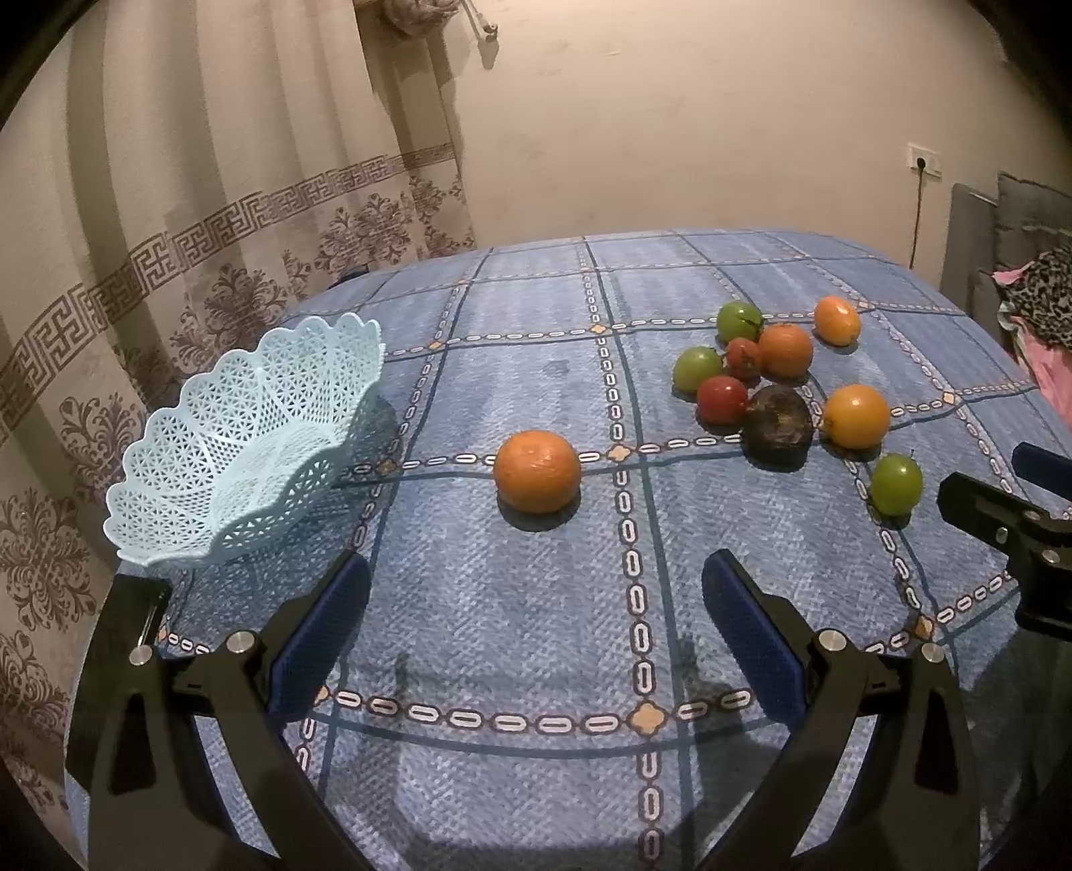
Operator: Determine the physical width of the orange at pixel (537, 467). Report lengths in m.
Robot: 0.037 m
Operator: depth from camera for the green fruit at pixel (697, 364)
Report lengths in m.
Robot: 0.217 m
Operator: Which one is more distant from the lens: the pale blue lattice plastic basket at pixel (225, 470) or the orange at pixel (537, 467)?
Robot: the pale blue lattice plastic basket
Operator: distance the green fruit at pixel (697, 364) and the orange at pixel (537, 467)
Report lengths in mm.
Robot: 116 mm
